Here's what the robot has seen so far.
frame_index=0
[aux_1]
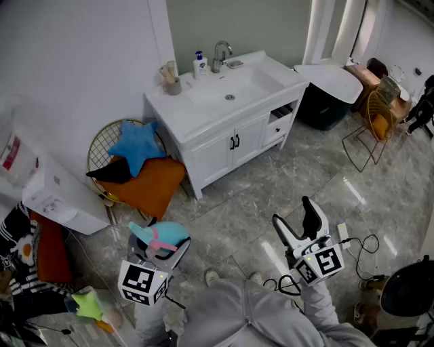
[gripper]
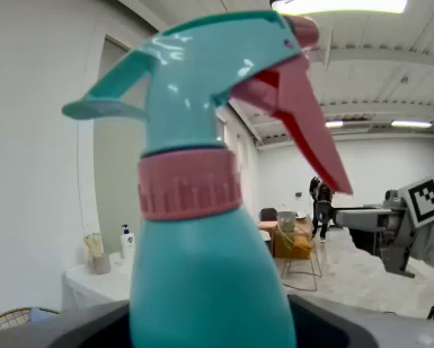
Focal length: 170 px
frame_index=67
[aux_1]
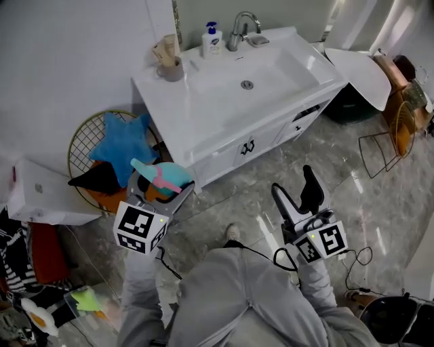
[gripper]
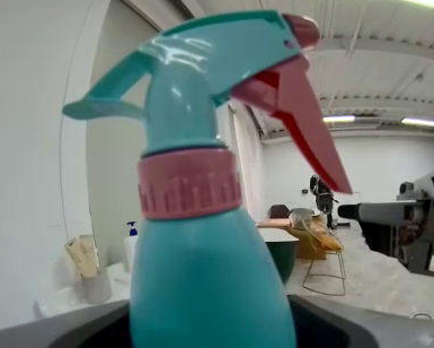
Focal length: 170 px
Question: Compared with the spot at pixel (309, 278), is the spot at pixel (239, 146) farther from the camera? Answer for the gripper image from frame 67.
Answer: yes

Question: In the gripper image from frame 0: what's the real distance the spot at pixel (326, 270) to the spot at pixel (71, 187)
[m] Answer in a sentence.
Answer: The Euclidean distance from the spot at pixel (326, 270) to the spot at pixel (71, 187) measures 2.75 metres.

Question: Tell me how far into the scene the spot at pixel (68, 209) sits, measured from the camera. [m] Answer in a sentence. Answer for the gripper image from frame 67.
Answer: In camera coordinates, the spot at pixel (68, 209) has a depth of 0.43 metres.

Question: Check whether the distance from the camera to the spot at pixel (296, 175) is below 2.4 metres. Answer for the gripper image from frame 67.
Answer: no

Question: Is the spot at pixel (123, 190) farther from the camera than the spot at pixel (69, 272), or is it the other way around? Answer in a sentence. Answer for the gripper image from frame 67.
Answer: For the spot at pixel (123, 190) versus the spot at pixel (69, 272), the deeper object is the spot at pixel (123, 190).

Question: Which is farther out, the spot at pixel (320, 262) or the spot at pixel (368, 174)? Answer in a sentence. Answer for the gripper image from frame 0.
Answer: Out of the spot at pixel (320, 262) and the spot at pixel (368, 174), the one further from the camera is the spot at pixel (368, 174).

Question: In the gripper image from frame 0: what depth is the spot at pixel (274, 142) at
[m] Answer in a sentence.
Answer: The spot at pixel (274, 142) is at a depth of 5.00 metres.

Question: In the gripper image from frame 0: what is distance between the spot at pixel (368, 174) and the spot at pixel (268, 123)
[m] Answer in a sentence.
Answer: The real-world distance between the spot at pixel (368, 174) and the spot at pixel (268, 123) is approximately 3.32 metres.

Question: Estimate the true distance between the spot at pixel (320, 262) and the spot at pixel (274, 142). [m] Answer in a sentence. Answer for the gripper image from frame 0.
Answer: The spot at pixel (274, 142) lies at a distance from the spot at pixel (320, 262) of about 3.65 metres.

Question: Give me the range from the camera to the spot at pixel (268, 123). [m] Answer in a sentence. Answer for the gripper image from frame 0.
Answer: The spot at pixel (268, 123) sits 3.91 metres from the camera.

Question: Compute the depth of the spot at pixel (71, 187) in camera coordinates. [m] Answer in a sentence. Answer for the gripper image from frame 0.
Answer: The z-distance from the camera to the spot at pixel (71, 187) is 0.70 metres.

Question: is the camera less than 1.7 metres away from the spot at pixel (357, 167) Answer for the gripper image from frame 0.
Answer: no

